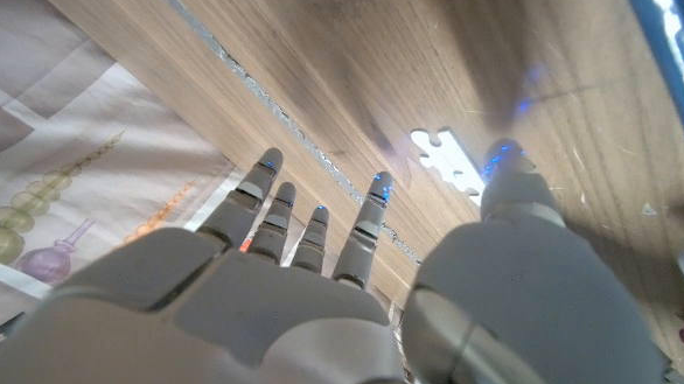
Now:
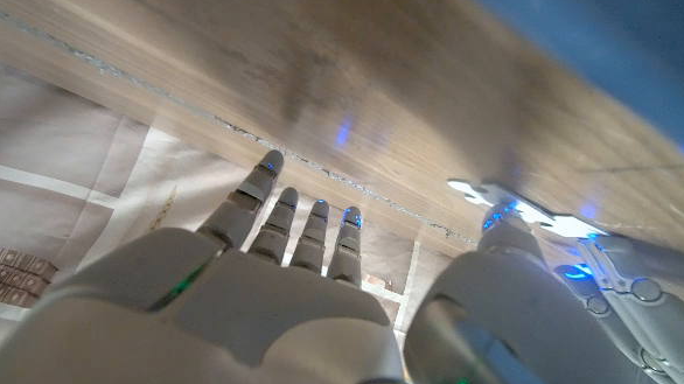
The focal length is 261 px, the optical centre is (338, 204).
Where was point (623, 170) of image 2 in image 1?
[550, 99]
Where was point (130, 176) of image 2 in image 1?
[70, 102]
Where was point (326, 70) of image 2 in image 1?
out of view
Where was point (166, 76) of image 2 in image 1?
out of view
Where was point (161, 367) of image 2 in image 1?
on the gripper
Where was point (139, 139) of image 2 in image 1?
[98, 69]
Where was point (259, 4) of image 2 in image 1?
out of view
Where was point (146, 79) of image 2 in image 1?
out of view
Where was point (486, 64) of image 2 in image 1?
out of view
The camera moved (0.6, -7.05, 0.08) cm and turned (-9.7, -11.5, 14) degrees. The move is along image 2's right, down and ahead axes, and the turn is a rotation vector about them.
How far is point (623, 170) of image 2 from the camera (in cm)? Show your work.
Same point in image 1: (550, 99)
Lens distortion: small, but non-square pixels can throw off triangulation
Depth by eye ~ 8.1 cm
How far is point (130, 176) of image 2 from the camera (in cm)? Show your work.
Same point in image 1: (70, 102)
Lens distortion: small, but non-square pixels can throw off triangulation
Depth by eye ~ 40.8 cm
